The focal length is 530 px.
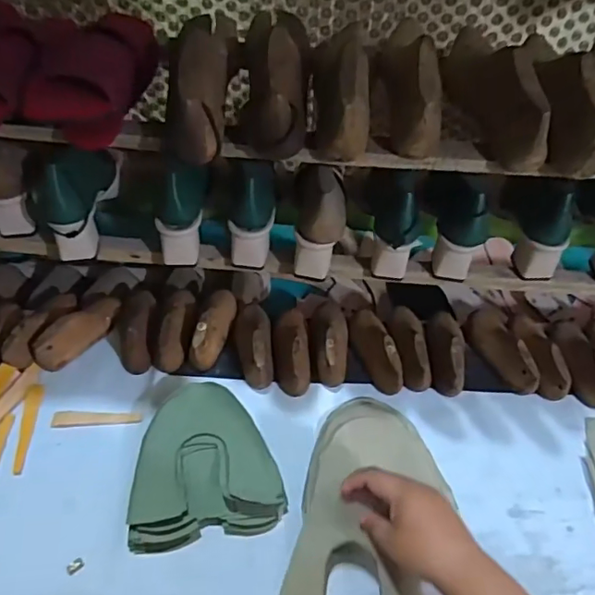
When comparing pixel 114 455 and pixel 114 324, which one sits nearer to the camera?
pixel 114 455

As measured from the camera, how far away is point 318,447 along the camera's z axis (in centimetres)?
66.3

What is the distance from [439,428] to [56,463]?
0.481m

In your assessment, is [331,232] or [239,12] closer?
[331,232]

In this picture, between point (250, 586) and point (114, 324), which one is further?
point (114, 324)

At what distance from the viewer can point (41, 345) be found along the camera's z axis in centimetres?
71.0

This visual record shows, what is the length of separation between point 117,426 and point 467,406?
46.0 cm

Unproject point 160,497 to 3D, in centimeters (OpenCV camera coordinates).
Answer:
(-15.5, 22.6, 60.0)

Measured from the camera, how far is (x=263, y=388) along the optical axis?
2.368ft

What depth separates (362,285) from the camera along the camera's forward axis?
1021 mm

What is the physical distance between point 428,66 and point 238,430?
46.0cm

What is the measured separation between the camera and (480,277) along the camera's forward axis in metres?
0.741

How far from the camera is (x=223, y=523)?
0.599m

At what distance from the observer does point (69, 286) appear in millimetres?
891

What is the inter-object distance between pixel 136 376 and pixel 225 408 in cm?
14.9

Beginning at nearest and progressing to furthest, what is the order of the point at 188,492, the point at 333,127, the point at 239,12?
1. the point at 333,127
2. the point at 188,492
3. the point at 239,12

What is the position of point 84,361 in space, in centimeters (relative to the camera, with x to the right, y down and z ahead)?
(-29.5, 8.9, 73.8)

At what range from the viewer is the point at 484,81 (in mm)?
593

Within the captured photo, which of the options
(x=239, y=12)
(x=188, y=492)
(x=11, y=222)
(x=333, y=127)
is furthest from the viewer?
(x=239, y=12)

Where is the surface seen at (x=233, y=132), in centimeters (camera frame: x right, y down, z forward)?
(-6.9, -17.6, 56.9)

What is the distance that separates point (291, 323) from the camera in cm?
75.5

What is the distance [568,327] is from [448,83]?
39.1cm

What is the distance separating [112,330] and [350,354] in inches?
13.56
